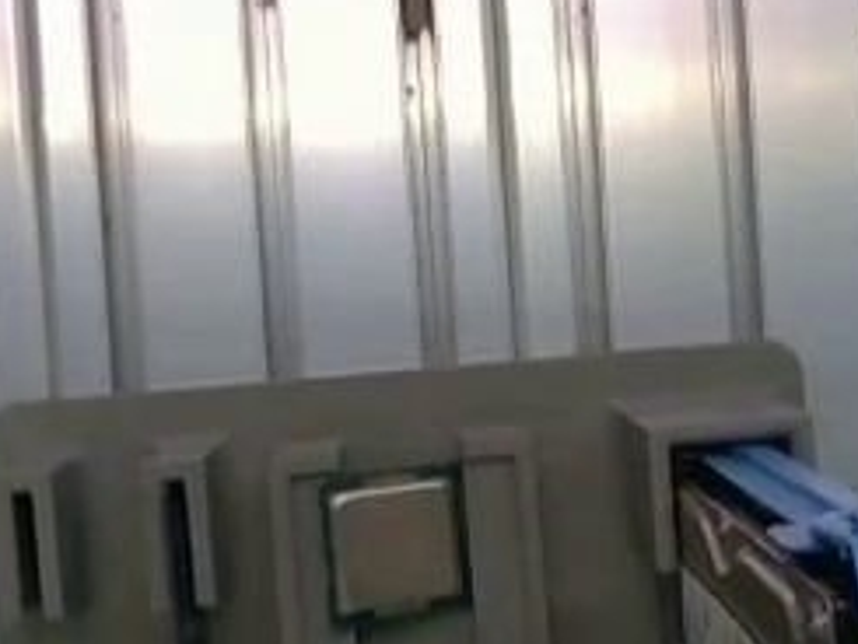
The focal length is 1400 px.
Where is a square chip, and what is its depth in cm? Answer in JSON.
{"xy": [390, 551], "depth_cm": 33.9}
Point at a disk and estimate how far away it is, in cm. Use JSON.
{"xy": [831, 631], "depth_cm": 20.4}
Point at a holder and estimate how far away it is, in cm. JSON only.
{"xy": [390, 432], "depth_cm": 34.7}
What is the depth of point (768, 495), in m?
0.263
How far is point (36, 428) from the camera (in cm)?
34.7
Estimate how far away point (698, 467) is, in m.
0.310
